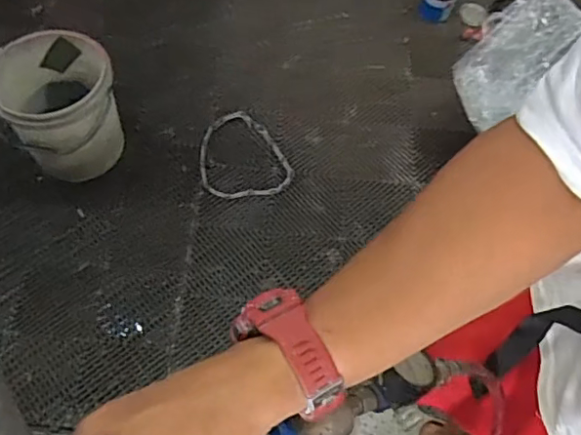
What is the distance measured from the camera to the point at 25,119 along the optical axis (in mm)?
1254

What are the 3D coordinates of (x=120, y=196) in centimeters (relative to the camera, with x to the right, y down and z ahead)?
(-47.3, -5.8, 152.1)

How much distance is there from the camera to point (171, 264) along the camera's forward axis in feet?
4.729

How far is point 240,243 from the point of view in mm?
1499

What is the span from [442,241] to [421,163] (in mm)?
1385

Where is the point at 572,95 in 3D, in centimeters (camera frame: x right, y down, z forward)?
(15.4, -6.7, 31.3)

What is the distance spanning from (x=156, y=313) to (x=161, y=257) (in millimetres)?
151

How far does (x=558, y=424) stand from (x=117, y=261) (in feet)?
3.770

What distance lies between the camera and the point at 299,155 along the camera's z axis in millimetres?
1633

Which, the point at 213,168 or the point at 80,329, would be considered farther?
the point at 213,168

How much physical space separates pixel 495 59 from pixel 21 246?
1312mm

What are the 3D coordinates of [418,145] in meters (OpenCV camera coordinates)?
(0.383, -0.215, 1.689)

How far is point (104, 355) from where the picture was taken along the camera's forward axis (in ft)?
4.305

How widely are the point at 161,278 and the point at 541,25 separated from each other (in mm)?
1129

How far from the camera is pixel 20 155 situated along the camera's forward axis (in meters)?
1.527

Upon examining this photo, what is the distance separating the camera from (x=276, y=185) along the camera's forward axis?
1.591 metres

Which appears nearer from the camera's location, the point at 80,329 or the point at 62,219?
the point at 80,329

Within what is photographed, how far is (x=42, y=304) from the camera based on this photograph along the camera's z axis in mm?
1367

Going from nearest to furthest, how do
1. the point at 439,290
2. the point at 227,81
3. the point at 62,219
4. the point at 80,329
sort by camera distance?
the point at 439,290 → the point at 80,329 → the point at 62,219 → the point at 227,81

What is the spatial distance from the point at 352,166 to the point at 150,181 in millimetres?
584

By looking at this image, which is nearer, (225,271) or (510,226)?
(510,226)

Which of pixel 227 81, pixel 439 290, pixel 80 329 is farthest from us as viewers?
pixel 227 81

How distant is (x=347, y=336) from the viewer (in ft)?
1.005
